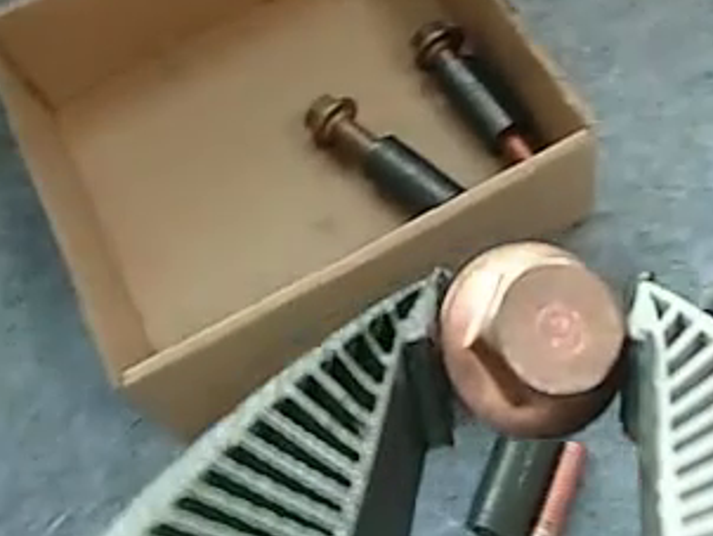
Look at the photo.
I'm trying to tell which is farther from the camera, the copper bolt near (x=534, y=343) or the box near (x=345, y=282).
=> box
Let me check the distance from the spot at pixel (x=695, y=336) to the copper bolt near (x=534, y=343). [cm] Number only.
=> 1.7
Which is nearer to the camera, would you say: the spot at pixel (x=154, y=41) or the spot at pixel (x=411, y=412)?
=> spot at pixel (x=411, y=412)
I want to know how far the spot at pixel (x=282, y=171) is from the box near (x=345, y=282). [cm] Number only.
=> 8.3
Does the spot at pixel (x=619, y=438) or the spot at pixel (x=574, y=327) sit farther from the camera?
=> spot at pixel (x=619, y=438)
I want to know how far the spot at pixel (x=695, y=336) is from the camera. [cm] Number only.
=> 11.3
please estimate depth for the spot at pixel (x=282, y=171)
[cm] Number only.
=> 37.8
The spot at pixel (x=553, y=102) from the spot at pixel (x=411, y=412), distance (cm)? Number only.
=> 22.5
